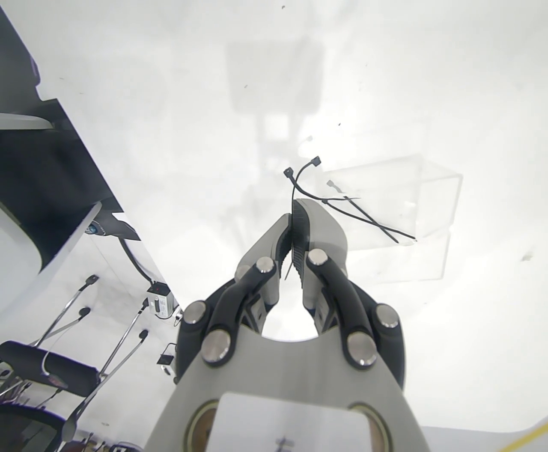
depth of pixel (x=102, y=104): 15.5 cm
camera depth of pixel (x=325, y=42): 12.6 cm
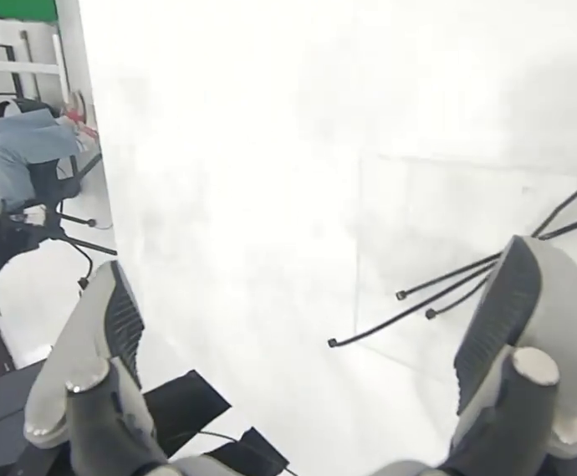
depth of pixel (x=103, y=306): 10.0 cm
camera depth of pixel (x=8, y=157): 181.9 cm
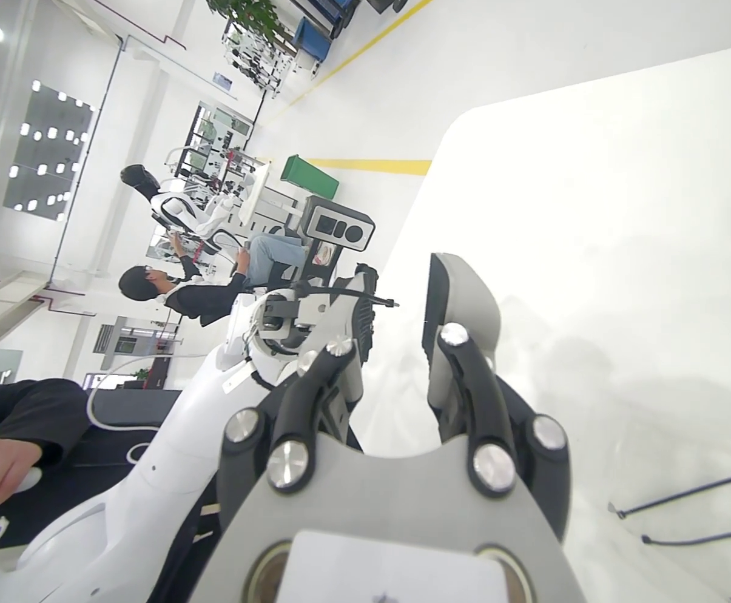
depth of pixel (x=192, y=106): 532.4 cm
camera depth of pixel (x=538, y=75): 103.9 cm
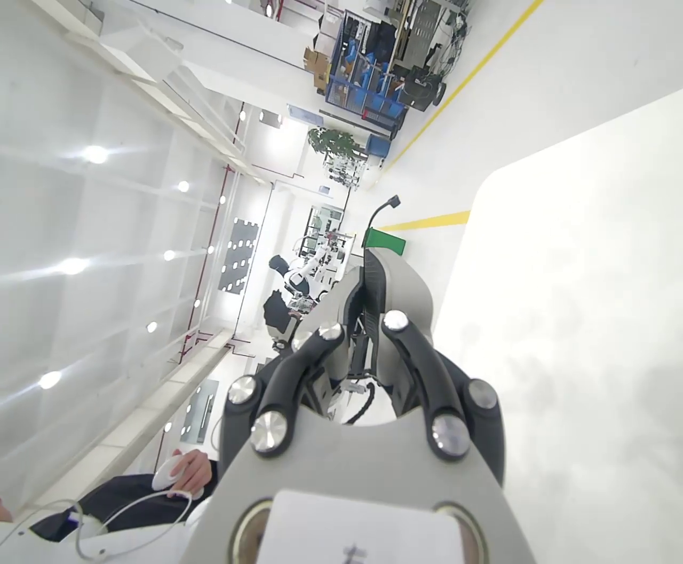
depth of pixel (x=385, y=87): 408.7 cm
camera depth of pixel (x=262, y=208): 704.9 cm
